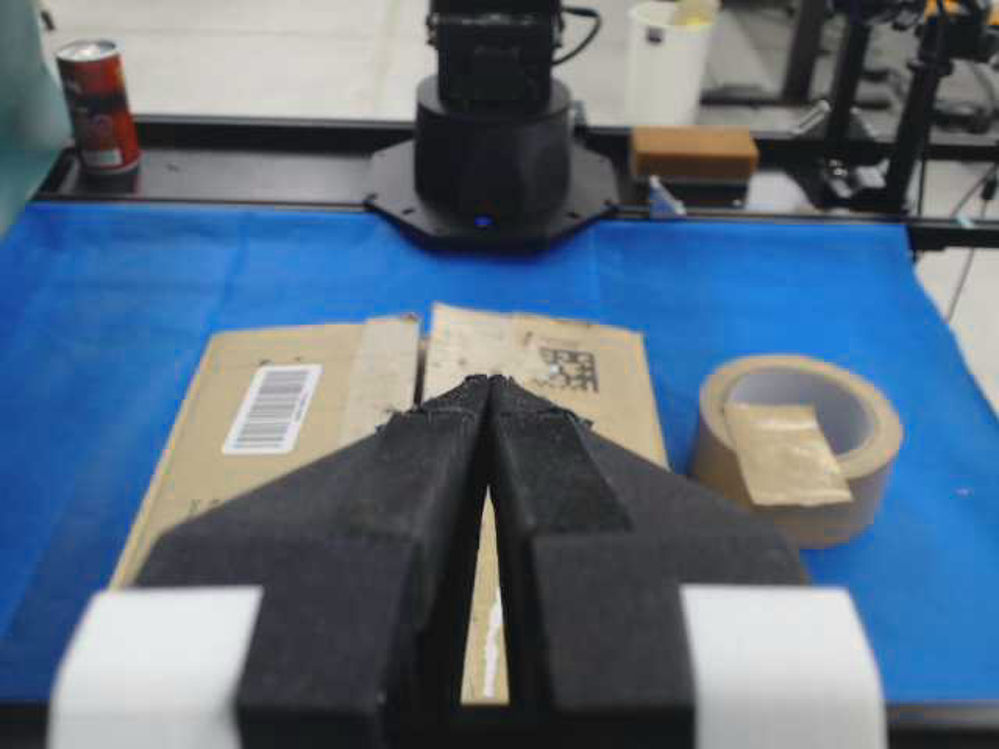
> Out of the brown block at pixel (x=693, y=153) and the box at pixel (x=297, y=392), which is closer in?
The box
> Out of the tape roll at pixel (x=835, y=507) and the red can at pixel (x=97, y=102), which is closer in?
The tape roll
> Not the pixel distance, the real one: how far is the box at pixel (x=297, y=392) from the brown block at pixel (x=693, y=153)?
Roughly 597mm
